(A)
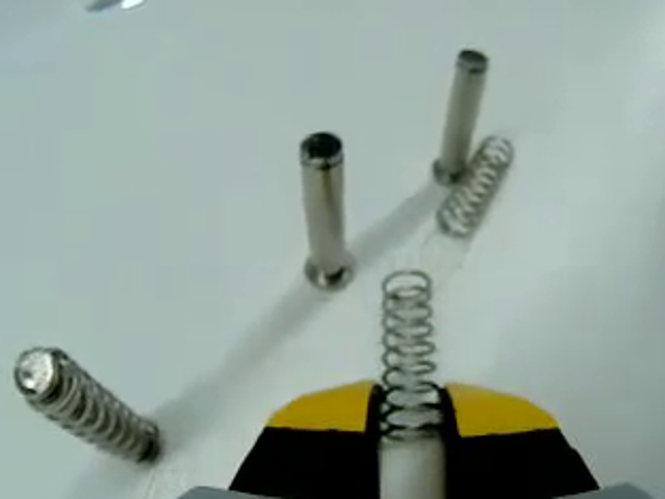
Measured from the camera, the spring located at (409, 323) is 14 centimeters away.
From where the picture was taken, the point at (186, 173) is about 19 centimeters away.
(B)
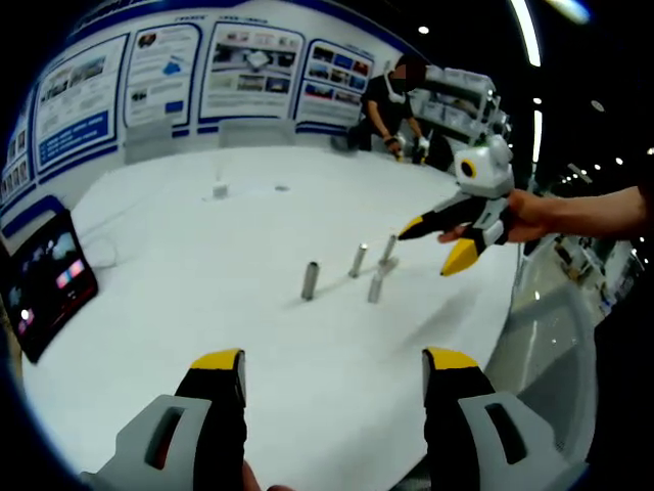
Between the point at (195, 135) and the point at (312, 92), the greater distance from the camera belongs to the point at (312, 92).
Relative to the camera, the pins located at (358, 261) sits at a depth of 31 centimeters.
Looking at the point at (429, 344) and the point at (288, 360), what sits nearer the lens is the point at (288, 360).
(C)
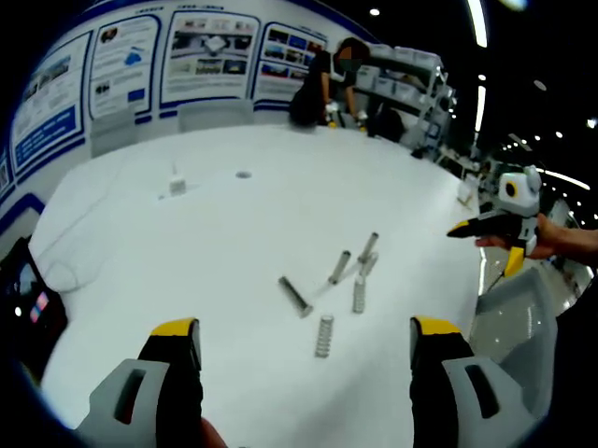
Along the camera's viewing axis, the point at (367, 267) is 30 centimeters out.
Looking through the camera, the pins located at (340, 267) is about 25 centimeters away.
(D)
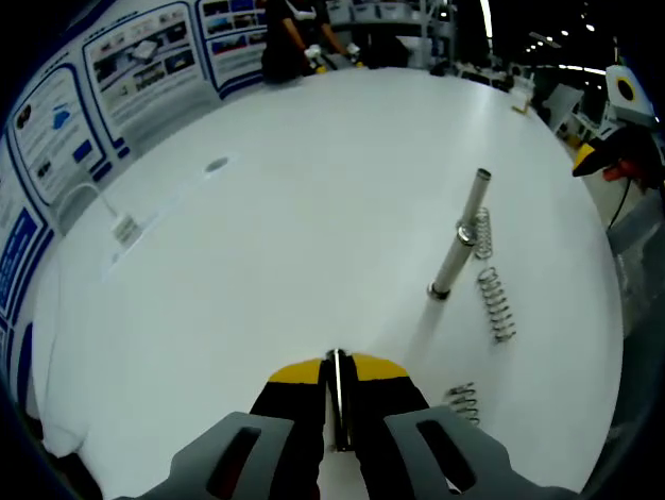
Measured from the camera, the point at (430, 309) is 13 centimeters away.
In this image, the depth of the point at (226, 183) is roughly 26 centimeters.
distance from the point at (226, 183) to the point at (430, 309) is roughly 27 centimeters
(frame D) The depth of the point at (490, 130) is 32 centimeters.
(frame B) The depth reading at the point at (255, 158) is 78 centimeters.
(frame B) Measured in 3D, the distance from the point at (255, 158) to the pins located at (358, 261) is 69 centimeters.
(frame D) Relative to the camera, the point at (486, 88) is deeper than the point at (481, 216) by 61 centimeters.
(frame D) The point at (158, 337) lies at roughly 13 centimeters from the camera.
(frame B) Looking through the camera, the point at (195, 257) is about 29 centimeters away.
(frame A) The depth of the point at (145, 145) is 20 centimeters.
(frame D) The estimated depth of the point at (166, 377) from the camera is 11 centimeters.
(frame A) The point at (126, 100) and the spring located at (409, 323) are 19 centimeters apart.
